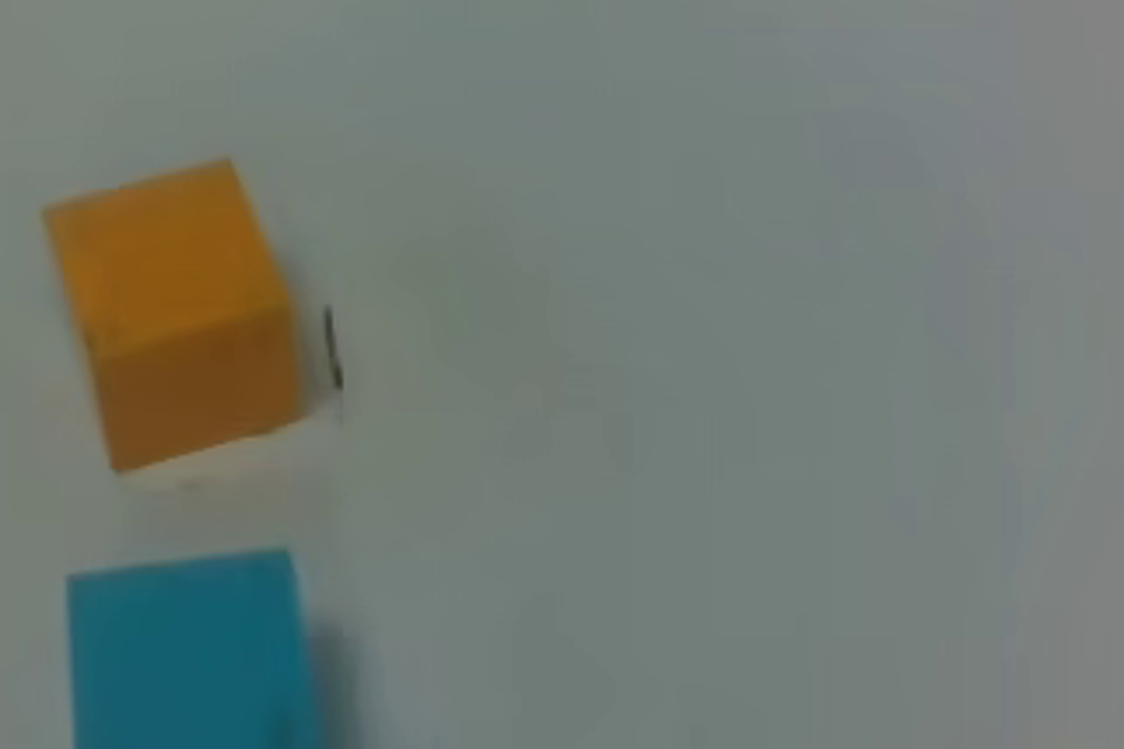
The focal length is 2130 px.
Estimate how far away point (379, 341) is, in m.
0.444
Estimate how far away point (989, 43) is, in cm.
49.5
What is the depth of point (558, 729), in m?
0.388
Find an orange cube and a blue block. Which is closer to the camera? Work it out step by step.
Orange cube: at (176, 285), depth ≈ 40.3 cm
Blue block: at (190, 663), depth ≈ 35.6 cm
Comparison: 35.6 < 40.3
Answer: blue block
